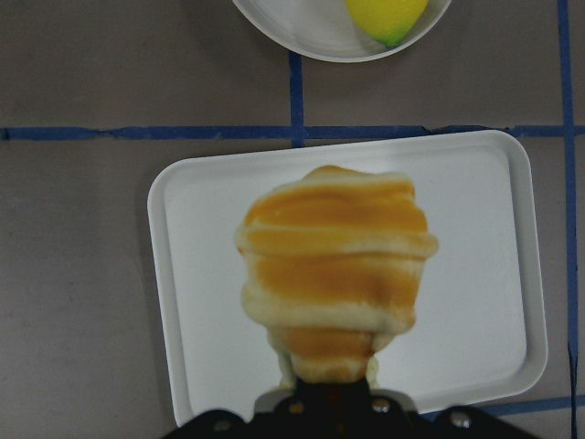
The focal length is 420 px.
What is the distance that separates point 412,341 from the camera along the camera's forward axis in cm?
34.7

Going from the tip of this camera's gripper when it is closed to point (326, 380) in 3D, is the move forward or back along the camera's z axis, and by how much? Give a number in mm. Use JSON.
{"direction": "back", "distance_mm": 37}

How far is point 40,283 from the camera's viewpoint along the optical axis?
31.0 cm

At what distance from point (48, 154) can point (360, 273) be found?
0.918 ft

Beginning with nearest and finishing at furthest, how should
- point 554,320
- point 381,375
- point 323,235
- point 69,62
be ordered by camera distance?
point 323,235
point 69,62
point 381,375
point 554,320

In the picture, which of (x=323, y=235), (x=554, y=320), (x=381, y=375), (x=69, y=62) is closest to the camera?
(x=323, y=235)

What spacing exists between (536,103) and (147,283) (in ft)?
1.152

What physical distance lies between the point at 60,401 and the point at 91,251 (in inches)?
4.49

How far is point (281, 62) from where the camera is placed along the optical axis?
329 mm

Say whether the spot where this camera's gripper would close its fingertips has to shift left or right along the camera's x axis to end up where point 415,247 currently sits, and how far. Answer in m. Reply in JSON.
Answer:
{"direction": "right", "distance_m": 0.024}

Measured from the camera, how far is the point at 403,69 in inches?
13.49

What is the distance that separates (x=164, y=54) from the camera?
317 mm

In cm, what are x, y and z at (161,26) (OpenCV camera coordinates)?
(-9.9, -14.6, 31.6)

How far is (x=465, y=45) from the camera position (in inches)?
13.76

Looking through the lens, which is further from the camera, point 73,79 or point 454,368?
point 454,368

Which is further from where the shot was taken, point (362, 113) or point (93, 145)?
point (362, 113)

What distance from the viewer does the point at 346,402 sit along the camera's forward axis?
0.391ft

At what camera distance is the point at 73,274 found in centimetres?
31.3

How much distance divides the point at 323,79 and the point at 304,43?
1.18 inches

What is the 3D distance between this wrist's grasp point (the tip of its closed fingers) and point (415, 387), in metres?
0.221

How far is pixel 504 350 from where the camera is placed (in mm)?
357

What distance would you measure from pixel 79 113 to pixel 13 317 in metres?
0.157

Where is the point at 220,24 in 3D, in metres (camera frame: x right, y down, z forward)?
(-0.055, -0.150, 0.322)

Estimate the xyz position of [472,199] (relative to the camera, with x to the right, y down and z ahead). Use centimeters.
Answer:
(14.8, -1.8, 35.1)

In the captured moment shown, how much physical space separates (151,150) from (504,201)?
287 millimetres

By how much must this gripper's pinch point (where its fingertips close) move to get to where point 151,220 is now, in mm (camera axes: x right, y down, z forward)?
(-115, -58, 146)

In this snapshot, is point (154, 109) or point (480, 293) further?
point (480, 293)
